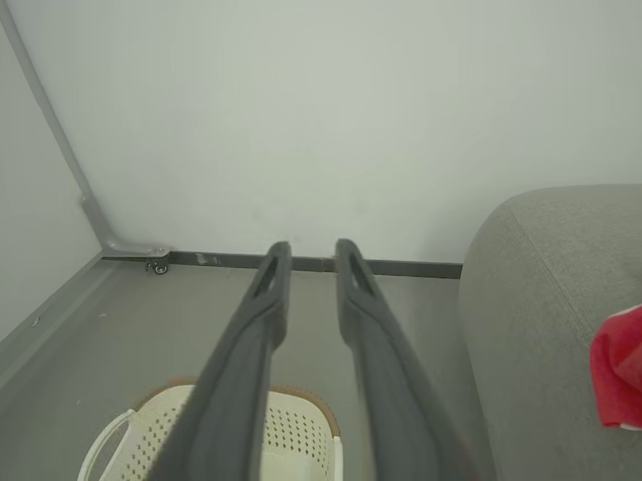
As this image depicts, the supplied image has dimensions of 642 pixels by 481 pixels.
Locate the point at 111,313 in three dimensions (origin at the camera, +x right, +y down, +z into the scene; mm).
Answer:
(-583, 202, 859)

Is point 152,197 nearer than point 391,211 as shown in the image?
No

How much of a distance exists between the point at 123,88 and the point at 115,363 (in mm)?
655

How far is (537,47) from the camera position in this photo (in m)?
0.590

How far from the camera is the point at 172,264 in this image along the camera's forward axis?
102.8 cm

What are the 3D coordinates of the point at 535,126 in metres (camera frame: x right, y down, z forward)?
(0.401, -0.213, 0.658)

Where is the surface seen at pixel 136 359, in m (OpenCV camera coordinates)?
(-0.436, 0.281, 0.726)

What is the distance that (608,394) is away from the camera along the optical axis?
9.77 inches

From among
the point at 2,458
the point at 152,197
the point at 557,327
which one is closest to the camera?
the point at 557,327

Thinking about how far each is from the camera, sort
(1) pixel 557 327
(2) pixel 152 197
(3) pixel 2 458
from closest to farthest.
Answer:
(1) pixel 557 327, (3) pixel 2 458, (2) pixel 152 197

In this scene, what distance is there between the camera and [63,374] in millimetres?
699

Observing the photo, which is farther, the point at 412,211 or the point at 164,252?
the point at 164,252

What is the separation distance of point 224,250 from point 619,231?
0.868 meters

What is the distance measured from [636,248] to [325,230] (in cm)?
61.3

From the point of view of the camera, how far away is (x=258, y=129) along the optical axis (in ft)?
2.505

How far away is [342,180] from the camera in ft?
2.605

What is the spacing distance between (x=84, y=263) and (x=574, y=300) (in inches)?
43.85

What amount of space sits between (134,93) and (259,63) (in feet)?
1.075

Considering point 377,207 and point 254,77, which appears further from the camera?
point 377,207

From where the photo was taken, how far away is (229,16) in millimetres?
654

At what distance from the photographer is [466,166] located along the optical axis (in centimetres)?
72.4

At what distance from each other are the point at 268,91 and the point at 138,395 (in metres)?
0.704

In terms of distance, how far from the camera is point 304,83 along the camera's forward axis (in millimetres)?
694
